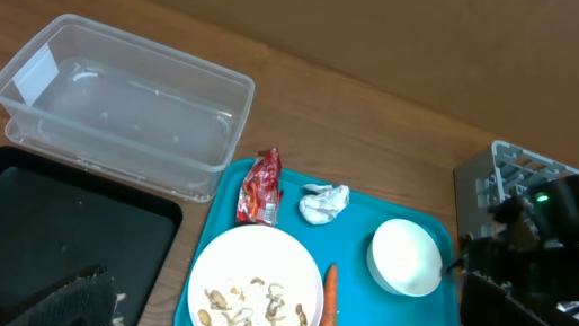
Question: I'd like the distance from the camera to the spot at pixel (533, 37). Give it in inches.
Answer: 25.6 inches, roughly.

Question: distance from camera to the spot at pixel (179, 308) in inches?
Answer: Close to 18.3 inches.

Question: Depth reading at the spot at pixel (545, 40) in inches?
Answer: Roughly 25.6 inches from the viewpoint.

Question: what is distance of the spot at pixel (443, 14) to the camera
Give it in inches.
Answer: About 25.7 inches from the camera.

